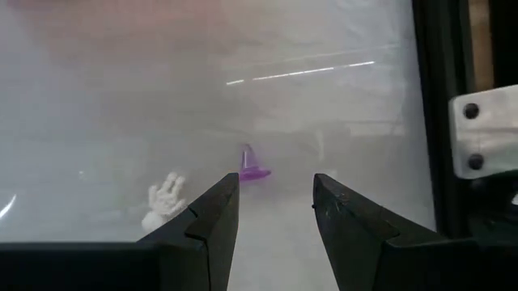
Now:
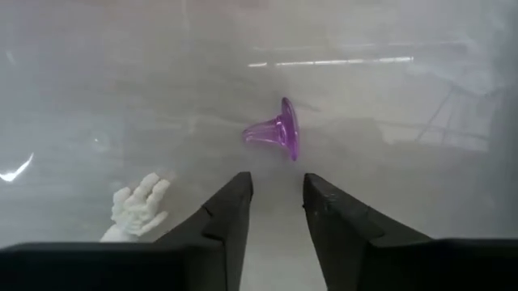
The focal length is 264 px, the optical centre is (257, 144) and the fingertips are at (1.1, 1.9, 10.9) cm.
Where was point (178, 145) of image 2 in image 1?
[188, 150]
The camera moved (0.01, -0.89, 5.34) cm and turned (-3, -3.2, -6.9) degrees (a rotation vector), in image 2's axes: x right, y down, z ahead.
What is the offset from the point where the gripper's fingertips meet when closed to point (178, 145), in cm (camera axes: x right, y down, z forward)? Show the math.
In image 1: (188, 150)
Lens distortion: small
Without the rotation = (188, 150) rotated by (3, 3.2, 6.9) degrees = (204, 129)
Disparity in x = 204 − 178 = 26 px
Pixels from centre = 204 − 257 = -53 px
Depth = (focal length × move right − pixels from centre × move ahead) / disparity = (264 × 0.01 − (-53) × 5.34) / 26 = (2.64 − (-283.02)) / 26 = 285.66 / 26 = 11.0 cm
Right of the camera = (x − centre x) × depth / focal length = (178 − 257) × 11.0 / 264 = -3.3 cm
Down from the camera = (y − centre y) × depth / focal length = (145 − 144) × 11.0 / 264 = 0.0 cm
From the fingertips = (right, down, depth) − fingertips = (-3.3, 0.0, 11.0) − (1.1, 1.9, 10.9) = (-4.4, -1.9, 0.1) cm
Between the fingers? maybe
